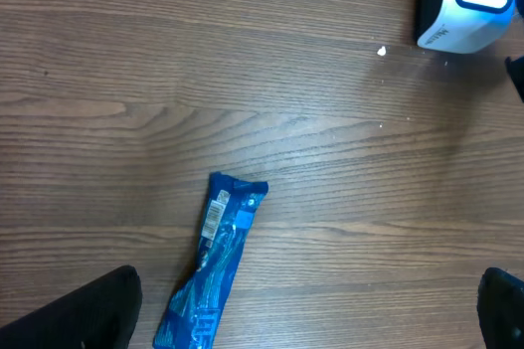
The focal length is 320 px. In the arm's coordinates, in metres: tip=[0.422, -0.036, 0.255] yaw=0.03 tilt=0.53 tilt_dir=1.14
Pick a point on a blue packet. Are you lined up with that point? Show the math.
Blue packet: at (190, 322)
Going straight down, the gripper lands at: (246, 207)
Error right in the picture ≈ -0.052 m
Error up in the picture ≈ -0.111 m
Picture right, in the arm's axes = (cos(yaw), sin(yaw)) = (cos(0.03), sin(0.03)) = (1.000, 0.030)
Picture up, in the arm's axes = (-sin(yaw), cos(yaw)) = (-0.030, 1.000)
Move = error right × picture right + error up × picture up = -0.052 × (1.000, 0.030) + (-0.111) × (-0.030, 1.000) = (-0.049, -0.113) m
Target = tip + move = (0.422, -0.036) + (-0.049, -0.113) = (0.373, -0.149) m
Distance to move = √((-0.049)² + (-0.113)²) = 0.123 m
Lined up (within 0.02 m)? 0.123 ≥ 0.02, so no
